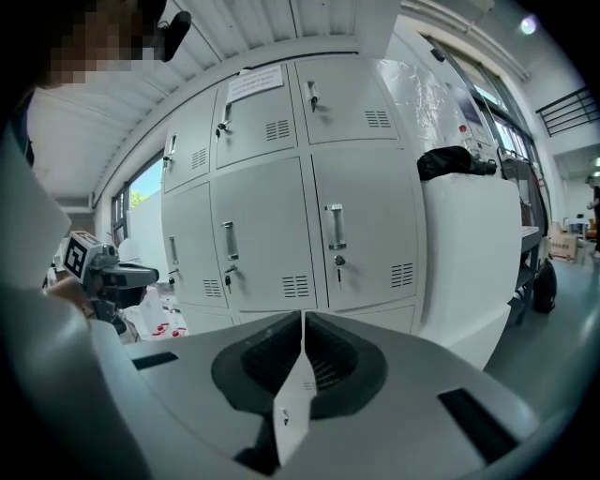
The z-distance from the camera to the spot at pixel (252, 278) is 39.8 centimetres.
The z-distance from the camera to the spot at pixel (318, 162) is 35.0 centimetres.
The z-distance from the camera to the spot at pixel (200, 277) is 43.1 centimetres.
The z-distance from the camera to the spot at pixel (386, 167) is 32.7 centimetres.
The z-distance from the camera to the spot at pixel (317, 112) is 33.7 centimetres.
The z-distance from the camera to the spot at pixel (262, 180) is 37.3 centimetres.
